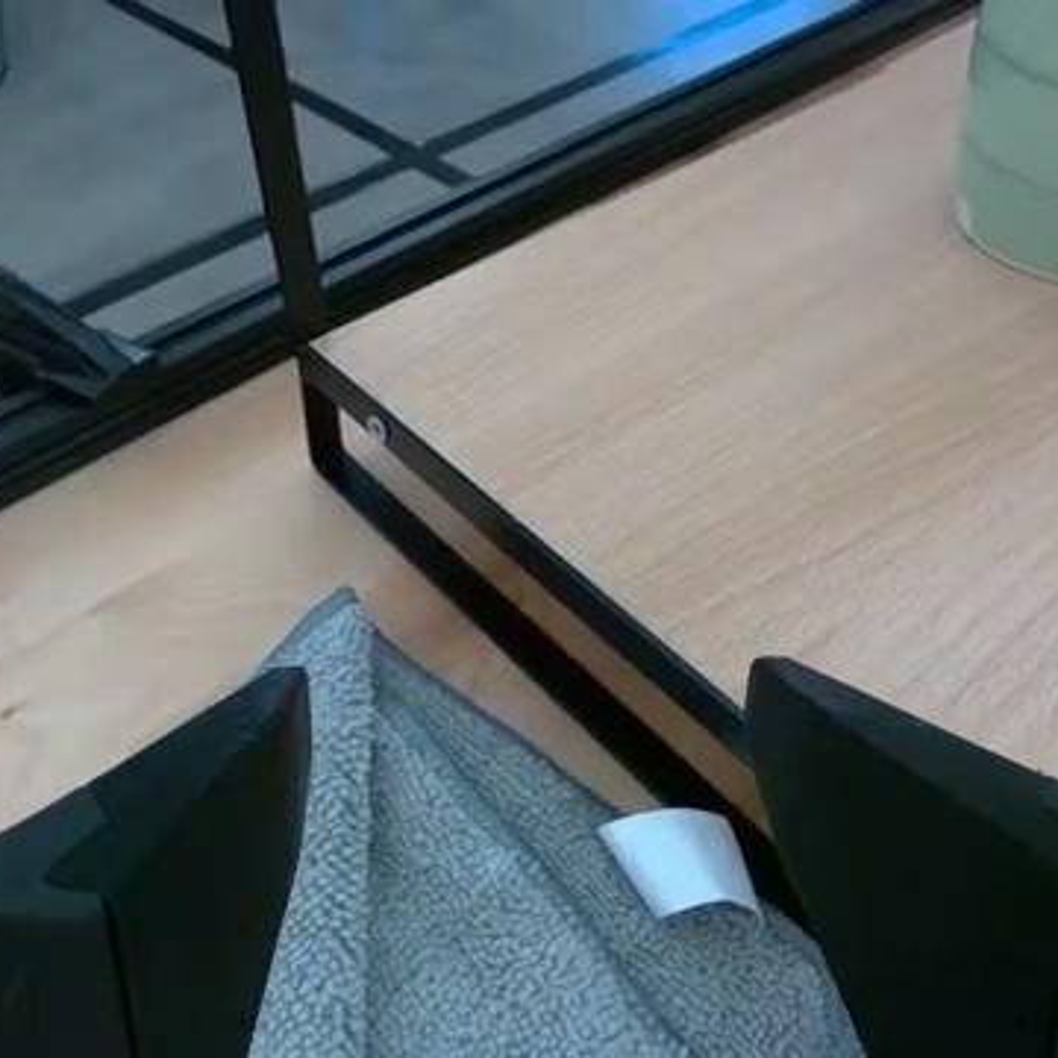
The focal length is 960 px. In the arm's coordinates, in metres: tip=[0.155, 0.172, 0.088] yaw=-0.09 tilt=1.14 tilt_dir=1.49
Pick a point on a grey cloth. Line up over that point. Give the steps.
Grey cloth: pixel (474, 941)
Going straight down, the gripper lands at: (503, 971)
Gap right in the image ≈ -0.006 m
Gap up in the image ≈ 0.006 m
Image right, in the arm's axes = (cos(yaw), sin(yaw)) = (cos(-0.09), sin(-0.09)) = (0.996, -0.090)
Image up, in the arm's axes = (-sin(yaw), cos(yaw)) = (0.090, 0.996)
Move = gap right × image right + gap up × image up = -0.006 × (0.996, -0.090) + 0.006 × (0.090, 0.996) = (-0.005, 0.007) m
Target = tip + move = (0.155, 0.172) + (-0.005, 0.007) = (0.150, 0.179) m
Distance to move = √((-0.005)² + 0.007²) = 0.009 m
Lined up before the move (within 0.02 m)? 0.009 < 0.02, so yes
